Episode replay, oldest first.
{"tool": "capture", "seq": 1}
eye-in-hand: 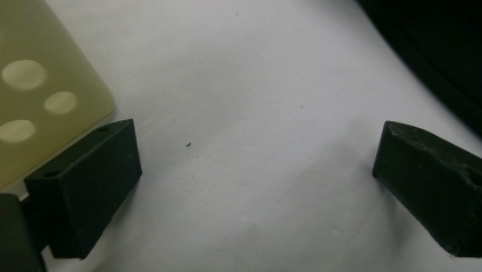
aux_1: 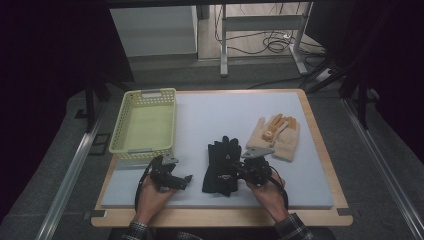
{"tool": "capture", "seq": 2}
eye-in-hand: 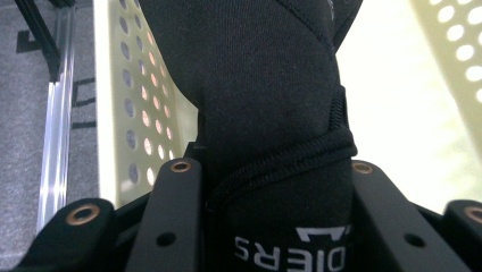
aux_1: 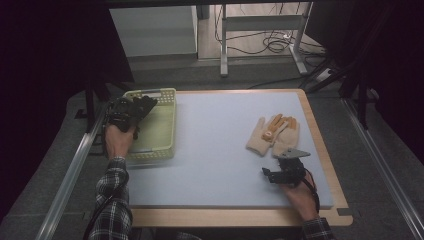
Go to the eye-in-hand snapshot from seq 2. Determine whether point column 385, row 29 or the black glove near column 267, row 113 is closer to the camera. The black glove near column 267, row 113.
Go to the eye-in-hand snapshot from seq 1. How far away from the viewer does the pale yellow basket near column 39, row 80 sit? About 7.0 cm.
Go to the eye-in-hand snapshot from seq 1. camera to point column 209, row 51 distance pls About 11.9 cm.
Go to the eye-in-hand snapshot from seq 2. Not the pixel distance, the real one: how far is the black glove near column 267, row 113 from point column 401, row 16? About 18.9 cm.
